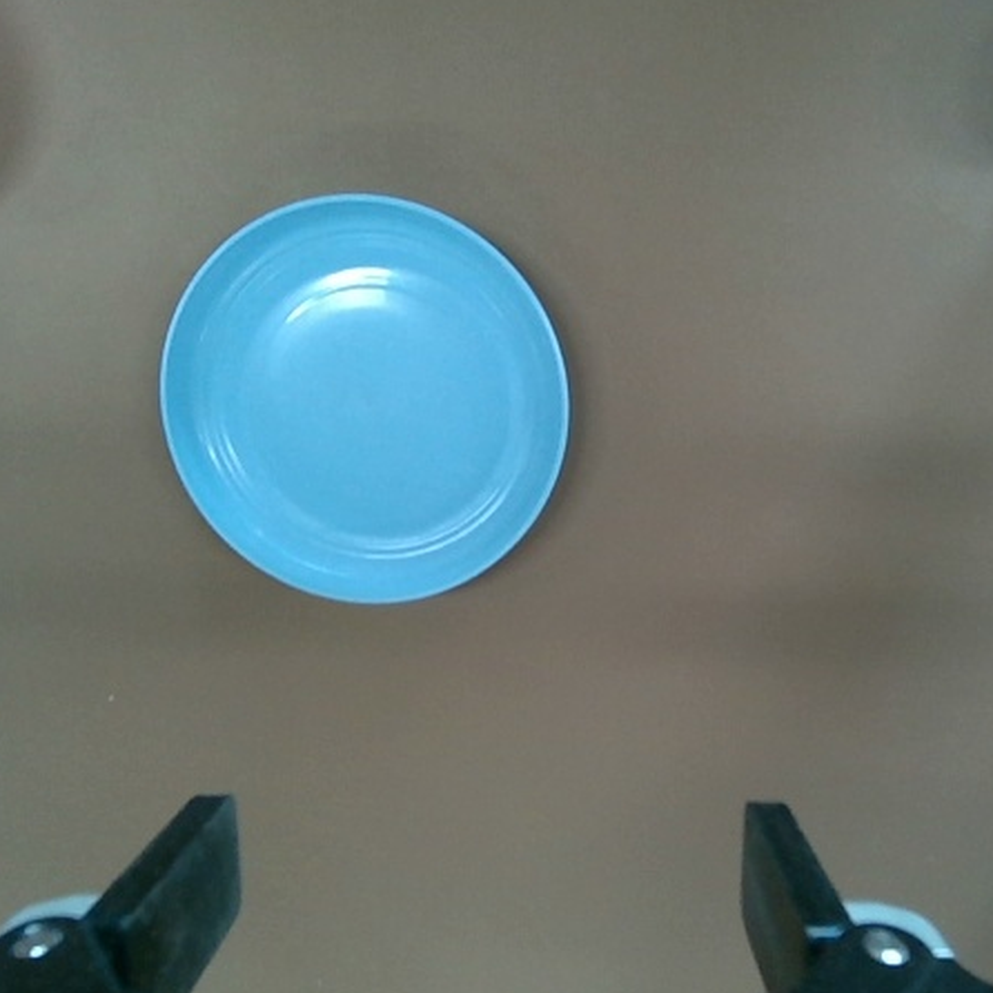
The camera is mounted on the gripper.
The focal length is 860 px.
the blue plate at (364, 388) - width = 199 mm.
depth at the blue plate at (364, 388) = 436 mm.
